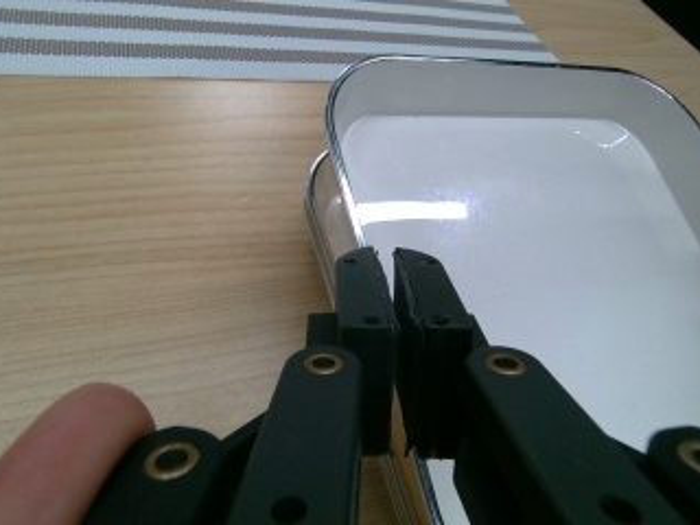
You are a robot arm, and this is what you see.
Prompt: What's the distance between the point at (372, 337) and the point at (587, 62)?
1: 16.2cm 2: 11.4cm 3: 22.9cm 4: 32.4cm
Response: 4

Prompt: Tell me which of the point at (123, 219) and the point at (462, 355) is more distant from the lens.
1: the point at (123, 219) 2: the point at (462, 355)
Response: 1

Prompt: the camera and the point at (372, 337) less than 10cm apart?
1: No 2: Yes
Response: 2

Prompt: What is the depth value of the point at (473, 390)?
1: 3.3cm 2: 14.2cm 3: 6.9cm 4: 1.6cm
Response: 3

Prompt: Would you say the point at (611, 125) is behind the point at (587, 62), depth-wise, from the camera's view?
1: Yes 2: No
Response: 2

